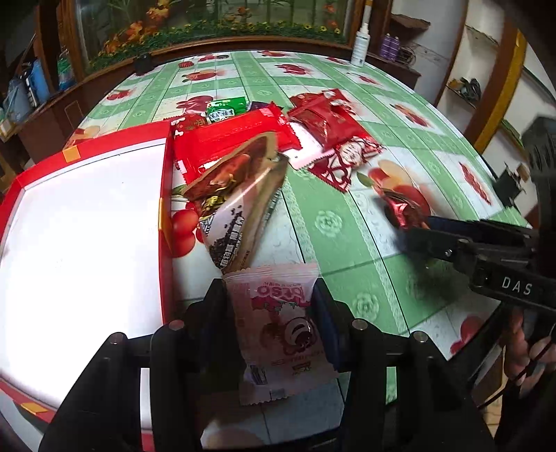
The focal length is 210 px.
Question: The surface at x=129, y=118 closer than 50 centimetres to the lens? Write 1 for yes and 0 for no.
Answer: 1

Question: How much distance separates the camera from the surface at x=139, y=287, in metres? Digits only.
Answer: 0.118

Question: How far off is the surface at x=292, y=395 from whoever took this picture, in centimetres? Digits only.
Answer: 9.2

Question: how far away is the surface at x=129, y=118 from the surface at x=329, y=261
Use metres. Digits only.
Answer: 0.340

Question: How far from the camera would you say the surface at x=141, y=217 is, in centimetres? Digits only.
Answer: 14.6

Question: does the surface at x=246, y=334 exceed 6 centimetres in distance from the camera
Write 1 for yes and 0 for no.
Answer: 1

